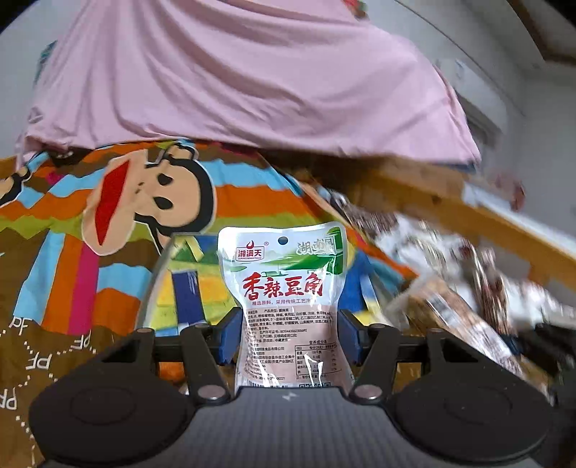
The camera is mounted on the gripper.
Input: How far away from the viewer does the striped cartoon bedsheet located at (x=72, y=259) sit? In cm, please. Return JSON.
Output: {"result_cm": 32.4}
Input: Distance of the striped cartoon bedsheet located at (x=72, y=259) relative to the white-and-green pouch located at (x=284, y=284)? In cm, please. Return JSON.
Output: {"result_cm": 38.2}
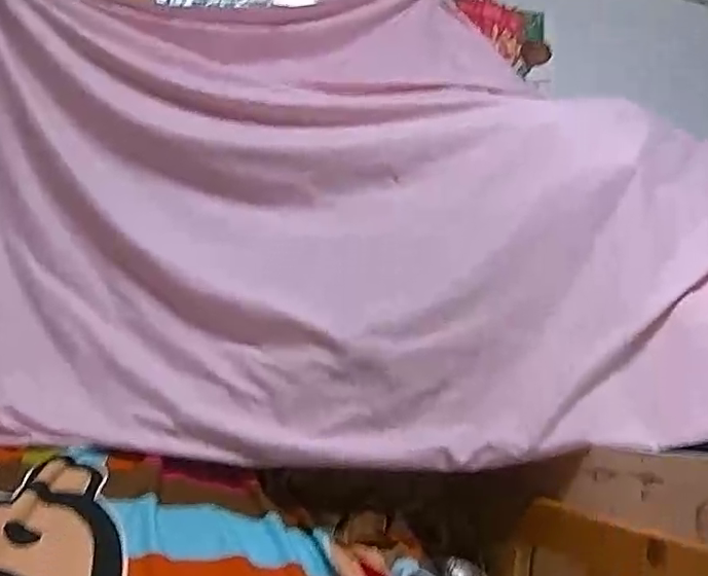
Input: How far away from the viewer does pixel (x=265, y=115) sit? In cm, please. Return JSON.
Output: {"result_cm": 105.7}
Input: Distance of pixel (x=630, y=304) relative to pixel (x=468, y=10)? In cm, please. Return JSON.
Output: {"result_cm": 80.7}
